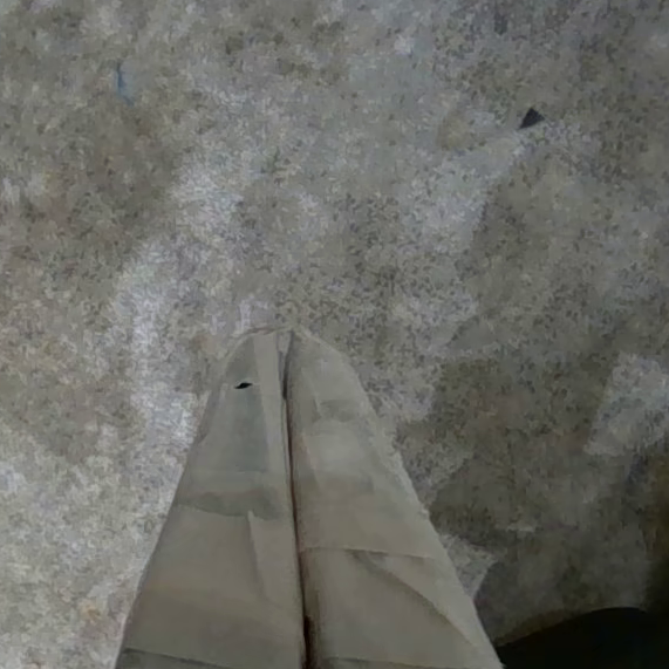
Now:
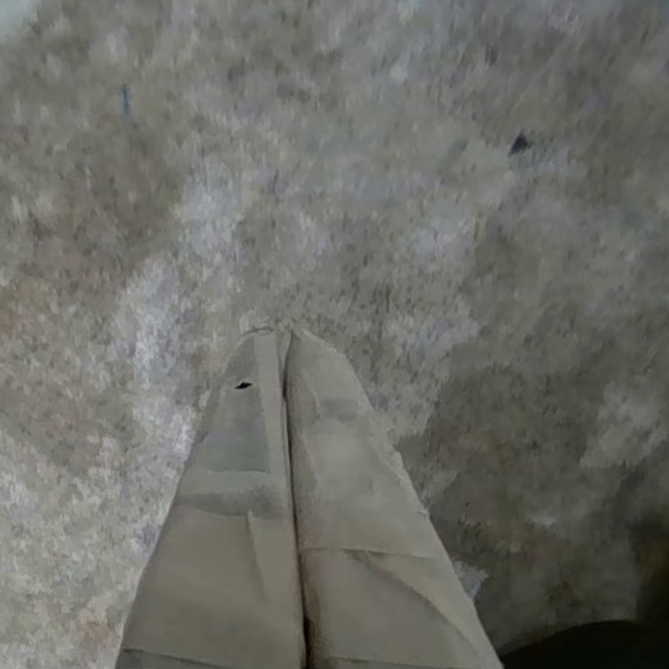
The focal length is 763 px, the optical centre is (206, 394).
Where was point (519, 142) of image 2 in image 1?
[530, 116]
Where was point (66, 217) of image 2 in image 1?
[59, 199]
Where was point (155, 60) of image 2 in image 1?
[149, 33]
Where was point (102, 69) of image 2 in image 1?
[94, 44]
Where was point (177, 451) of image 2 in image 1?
[177, 439]
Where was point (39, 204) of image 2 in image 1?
[31, 186]
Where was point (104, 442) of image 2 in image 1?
[103, 430]
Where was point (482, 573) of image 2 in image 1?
[489, 559]
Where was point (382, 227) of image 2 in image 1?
[387, 207]
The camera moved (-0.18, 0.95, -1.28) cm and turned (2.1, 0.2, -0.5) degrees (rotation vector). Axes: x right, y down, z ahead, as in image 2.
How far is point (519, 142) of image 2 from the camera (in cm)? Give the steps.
Match in image 1: (530, 116)
Lens distortion: small
Without the rotation = (530, 116) rotated by (-2.1, -0.2, 0.5) degrees = (525, 150)
Parallax in y = 150 − 142 = 8 px, too small to triangulate
Estimated depth ≈ 47.5 cm
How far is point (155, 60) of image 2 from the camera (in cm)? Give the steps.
Match in image 1: (149, 33)
Lens distortion: small
Without the rotation = (149, 33) rotated by (-2.1, -0.2, 0.5) degrees = (150, 66)
Parallax in y = 66 − 60 = 6 px, too small to triangulate
Estimated depth ≈ 47.7 cm
